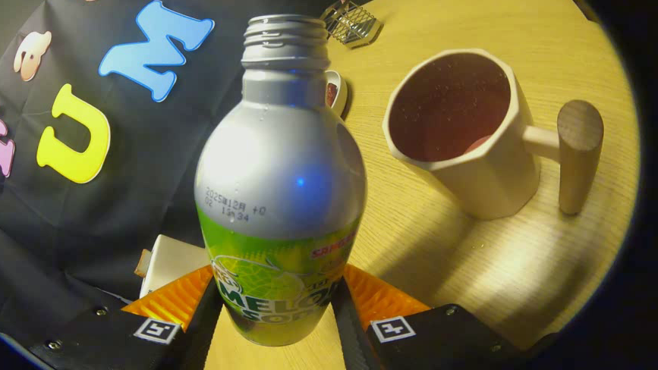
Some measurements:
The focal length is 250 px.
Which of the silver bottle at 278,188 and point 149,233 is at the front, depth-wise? the silver bottle at 278,188
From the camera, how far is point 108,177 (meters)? 0.517 meters
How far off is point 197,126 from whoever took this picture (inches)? 25.0 inches
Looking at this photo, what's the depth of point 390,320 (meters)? 0.083 meters
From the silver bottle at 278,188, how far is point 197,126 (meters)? 0.699 meters
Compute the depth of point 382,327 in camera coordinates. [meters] 0.078 meters
